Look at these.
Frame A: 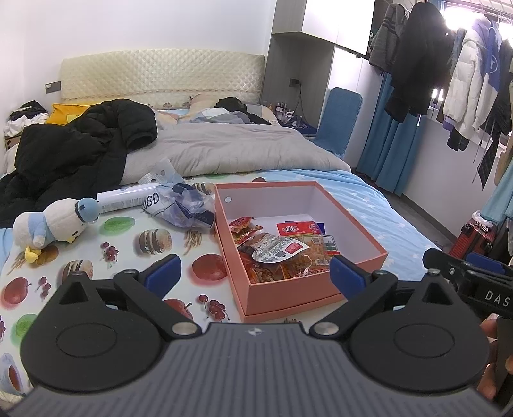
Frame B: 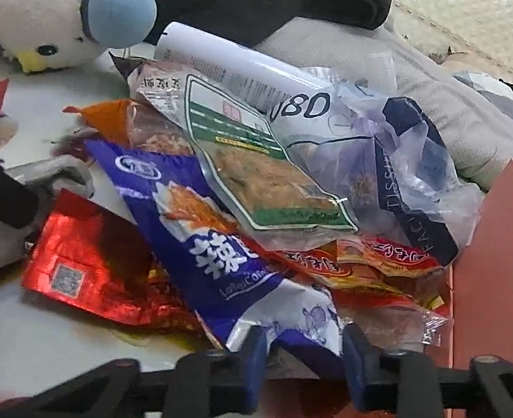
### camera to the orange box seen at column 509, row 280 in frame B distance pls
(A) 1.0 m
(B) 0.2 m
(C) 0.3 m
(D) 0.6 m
B

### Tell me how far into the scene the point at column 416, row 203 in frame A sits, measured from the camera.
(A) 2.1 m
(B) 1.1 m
A

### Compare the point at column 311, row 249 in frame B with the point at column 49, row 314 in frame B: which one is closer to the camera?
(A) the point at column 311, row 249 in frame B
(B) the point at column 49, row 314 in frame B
B

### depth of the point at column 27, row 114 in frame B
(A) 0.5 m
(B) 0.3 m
B

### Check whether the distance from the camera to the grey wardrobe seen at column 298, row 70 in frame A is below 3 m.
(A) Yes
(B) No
A

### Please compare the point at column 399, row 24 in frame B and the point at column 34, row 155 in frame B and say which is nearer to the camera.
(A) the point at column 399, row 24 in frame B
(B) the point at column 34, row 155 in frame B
B

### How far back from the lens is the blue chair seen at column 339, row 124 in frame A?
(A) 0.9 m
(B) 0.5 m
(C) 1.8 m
C

